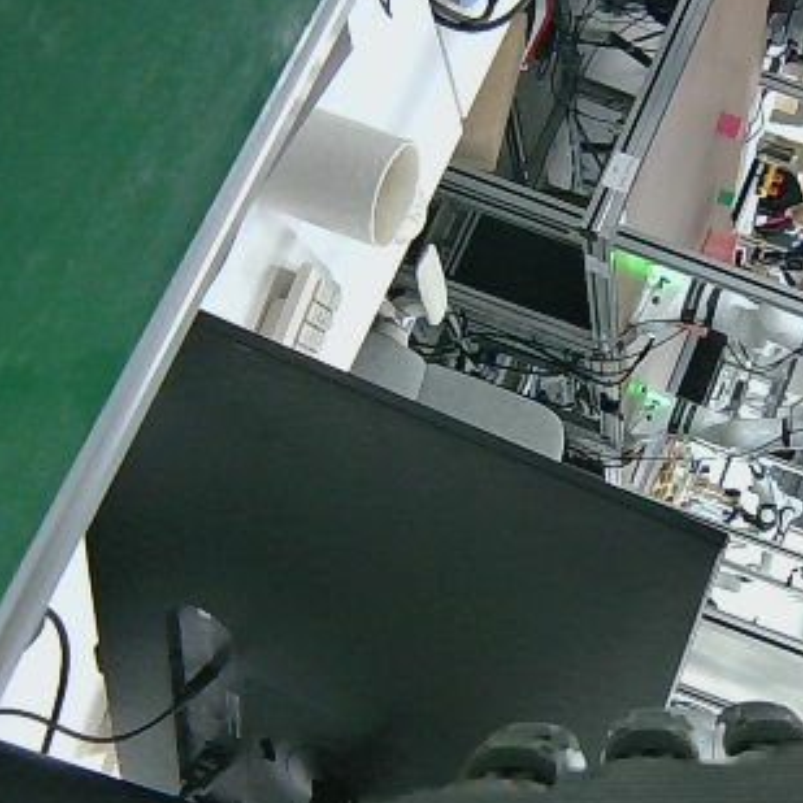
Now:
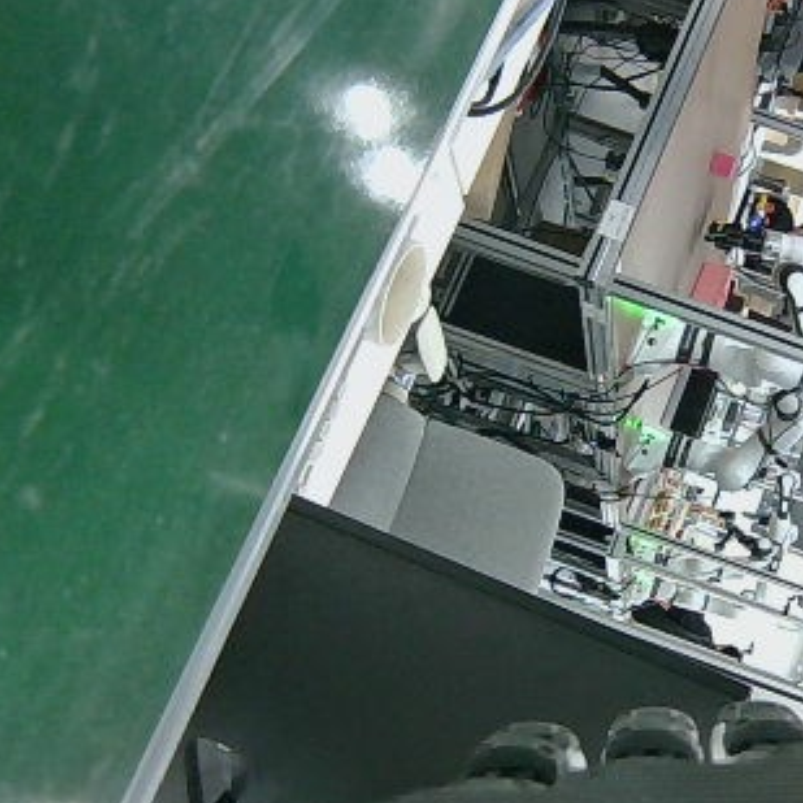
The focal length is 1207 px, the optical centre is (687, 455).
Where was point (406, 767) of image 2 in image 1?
[387, 628]
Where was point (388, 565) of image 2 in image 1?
[367, 407]
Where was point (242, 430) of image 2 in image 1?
[184, 101]
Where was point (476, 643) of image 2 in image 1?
[455, 489]
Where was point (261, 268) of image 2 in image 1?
out of view
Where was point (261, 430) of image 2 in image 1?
[205, 112]
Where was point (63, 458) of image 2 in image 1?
out of view
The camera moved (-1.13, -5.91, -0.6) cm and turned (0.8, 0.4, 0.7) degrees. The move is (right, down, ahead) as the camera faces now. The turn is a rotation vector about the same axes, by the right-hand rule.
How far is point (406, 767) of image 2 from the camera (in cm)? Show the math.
Same point in image 1: (387, 628)
Lens distortion: small
Without the rotation = (387, 628) rotated by (-0.8, -0.4, -0.7) degrees = (380, 649)
Parallax in y = 649 - 767 = -118 px
Pixels from centre = 649 - 455 = 194 px
Depth = (focal length * move down - pixels from centre * move ahead) / parallax = (1207 * (-5.91) - 194 * (-0.6)) / (-118) = (-7133.37 - (-116.4)) / (-118) = -7016.97 / (-118) = 59.5 cm
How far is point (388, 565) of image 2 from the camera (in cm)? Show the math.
Same point in image 1: (367, 407)
Lens distortion: small
Without the rotation = (367, 407) rotated by (-0.8, -0.4, -0.7) degrees = (358, 428)
Parallax in y = 428 - 565 = -137 px
Pixels from centre = 428 - 455 = -27 px
Depth = (focal length * move down - pixels from centre * move ahead) / parallax = (1207 * (-5.91) - (-27) * (-0.6)) / (-137) = (-7133.37 - 16.2) / (-137) = -7149.57 / (-137) = 52.2 cm
